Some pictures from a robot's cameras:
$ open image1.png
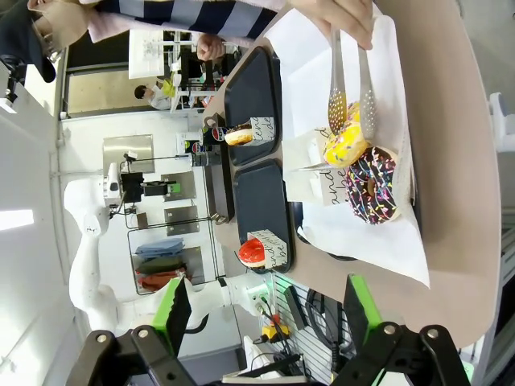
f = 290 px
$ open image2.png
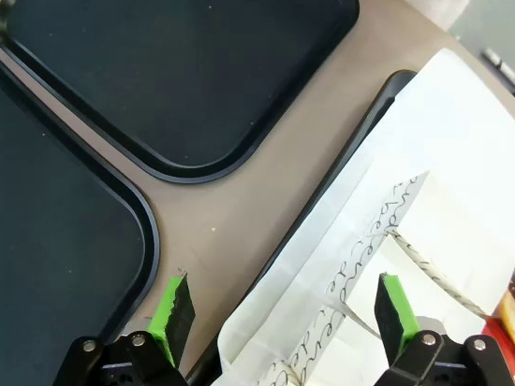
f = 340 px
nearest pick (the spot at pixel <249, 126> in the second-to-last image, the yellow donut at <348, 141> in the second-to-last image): yellow donut at <348, 141> in the second-to-last image
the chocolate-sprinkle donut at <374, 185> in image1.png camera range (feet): 1
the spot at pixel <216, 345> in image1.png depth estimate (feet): 8
